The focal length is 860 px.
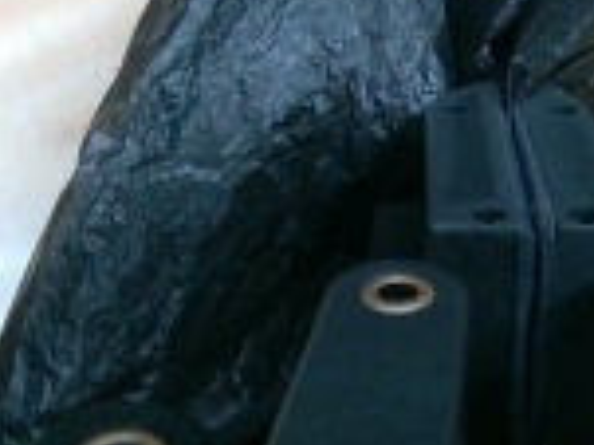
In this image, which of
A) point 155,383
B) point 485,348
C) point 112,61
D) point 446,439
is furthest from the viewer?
point 112,61

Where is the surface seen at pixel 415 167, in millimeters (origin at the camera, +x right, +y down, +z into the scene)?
(15, -7, 108)

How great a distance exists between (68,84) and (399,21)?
11.1 cm

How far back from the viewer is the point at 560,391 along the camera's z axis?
0.265ft

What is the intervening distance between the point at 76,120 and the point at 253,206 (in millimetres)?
101

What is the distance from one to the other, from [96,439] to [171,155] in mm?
46

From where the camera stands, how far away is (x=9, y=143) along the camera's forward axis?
19.2 cm

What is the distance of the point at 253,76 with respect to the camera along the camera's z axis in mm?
106

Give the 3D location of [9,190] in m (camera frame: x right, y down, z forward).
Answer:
(-0.058, -0.007, 0.186)

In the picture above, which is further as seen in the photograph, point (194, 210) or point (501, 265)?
point (194, 210)

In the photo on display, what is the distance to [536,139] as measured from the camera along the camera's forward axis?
0.299 ft

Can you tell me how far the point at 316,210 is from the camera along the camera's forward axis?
0.107 metres

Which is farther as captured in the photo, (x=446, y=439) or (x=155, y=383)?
(x=155, y=383)

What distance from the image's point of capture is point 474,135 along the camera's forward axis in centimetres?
9.3

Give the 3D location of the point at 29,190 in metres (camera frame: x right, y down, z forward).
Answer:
(-0.054, -0.007, 0.186)

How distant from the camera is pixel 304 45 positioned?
107mm

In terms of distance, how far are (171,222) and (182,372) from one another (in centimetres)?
1.7

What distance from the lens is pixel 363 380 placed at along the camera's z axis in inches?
2.51

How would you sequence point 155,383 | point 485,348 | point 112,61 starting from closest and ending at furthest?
point 485,348 → point 155,383 → point 112,61

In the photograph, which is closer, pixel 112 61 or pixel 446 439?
pixel 446 439

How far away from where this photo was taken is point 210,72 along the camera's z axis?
106mm
